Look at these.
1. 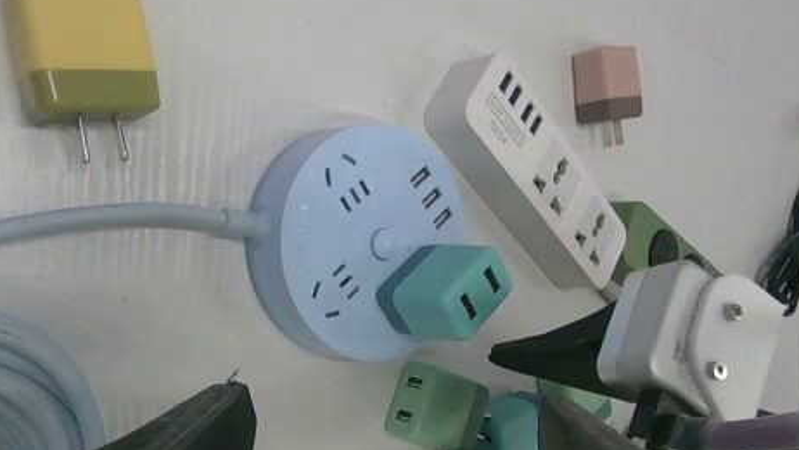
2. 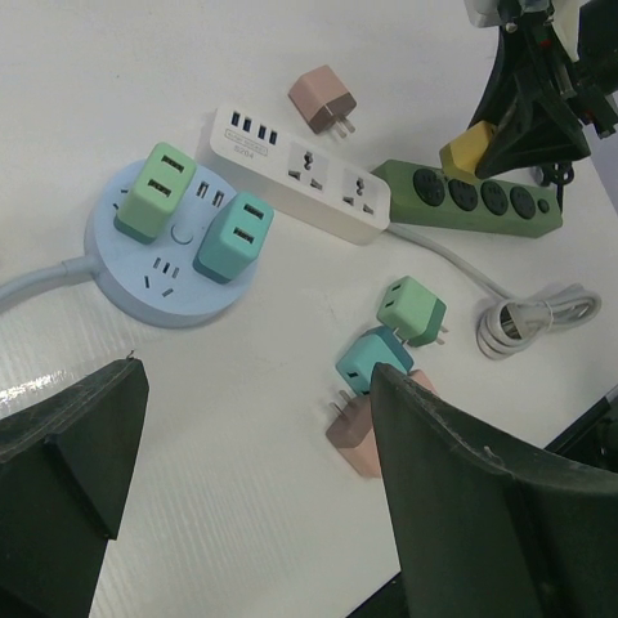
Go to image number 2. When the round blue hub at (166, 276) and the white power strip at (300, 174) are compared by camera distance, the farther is the white power strip.
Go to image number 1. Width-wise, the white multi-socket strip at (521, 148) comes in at 0.055 metres.
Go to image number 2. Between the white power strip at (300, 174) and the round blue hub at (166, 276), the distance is 0.137 metres.
